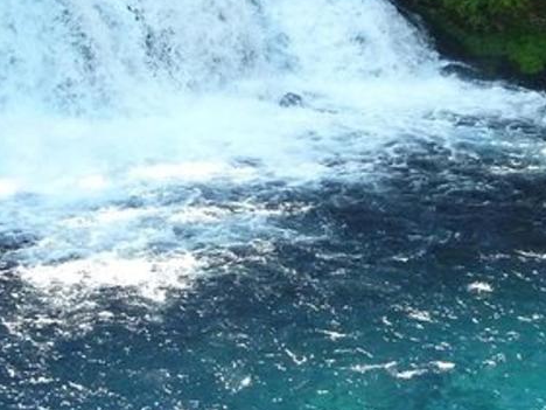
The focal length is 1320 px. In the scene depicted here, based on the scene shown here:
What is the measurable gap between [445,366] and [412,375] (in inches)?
12.6

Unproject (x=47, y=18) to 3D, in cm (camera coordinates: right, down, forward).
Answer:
(-279, -231, 1654)

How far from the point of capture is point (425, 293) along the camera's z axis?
11.8 meters

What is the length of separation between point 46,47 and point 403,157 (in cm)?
471

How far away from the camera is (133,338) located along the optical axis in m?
11.2

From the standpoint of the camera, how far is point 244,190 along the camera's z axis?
14.0 m

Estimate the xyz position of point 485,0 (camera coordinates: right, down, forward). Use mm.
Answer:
(2874, -2758, 17661)

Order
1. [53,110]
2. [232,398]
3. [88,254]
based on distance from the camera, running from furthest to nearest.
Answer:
1. [53,110]
2. [88,254]
3. [232,398]

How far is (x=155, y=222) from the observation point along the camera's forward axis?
13217 millimetres

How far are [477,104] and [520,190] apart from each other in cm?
293

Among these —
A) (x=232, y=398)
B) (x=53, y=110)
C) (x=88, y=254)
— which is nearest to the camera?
(x=232, y=398)

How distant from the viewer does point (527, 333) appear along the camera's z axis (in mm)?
11087

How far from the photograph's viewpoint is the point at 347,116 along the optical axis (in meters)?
16.2

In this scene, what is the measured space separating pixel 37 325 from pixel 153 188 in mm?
2966

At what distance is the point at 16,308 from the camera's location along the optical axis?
11.7m

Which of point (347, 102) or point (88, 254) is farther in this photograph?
point (347, 102)

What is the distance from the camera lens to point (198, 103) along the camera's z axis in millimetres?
16531

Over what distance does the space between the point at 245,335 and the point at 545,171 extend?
15.7 ft

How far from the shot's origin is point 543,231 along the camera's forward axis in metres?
12.9

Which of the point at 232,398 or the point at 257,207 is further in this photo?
the point at 257,207

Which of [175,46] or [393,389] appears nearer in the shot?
[393,389]

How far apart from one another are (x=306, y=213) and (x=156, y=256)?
1.70 metres

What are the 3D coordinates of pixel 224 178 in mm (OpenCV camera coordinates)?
(-517, -290, 14293)
